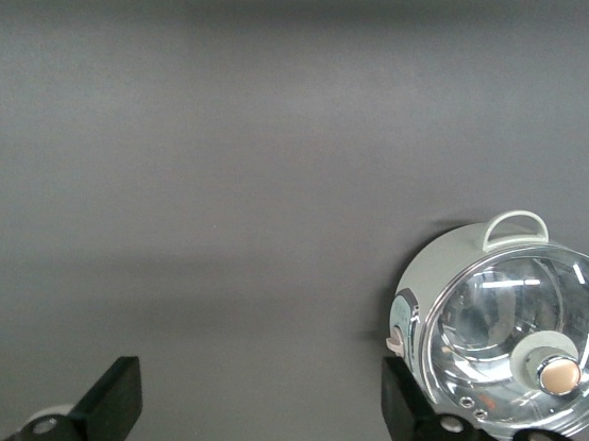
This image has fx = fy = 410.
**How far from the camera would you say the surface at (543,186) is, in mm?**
566 mm.

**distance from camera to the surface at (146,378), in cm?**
61 cm.

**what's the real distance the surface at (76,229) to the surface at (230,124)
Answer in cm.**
26 cm.

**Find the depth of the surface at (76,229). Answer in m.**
0.56 m.

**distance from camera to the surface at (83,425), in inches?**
4 in.

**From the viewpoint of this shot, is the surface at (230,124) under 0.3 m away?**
No.

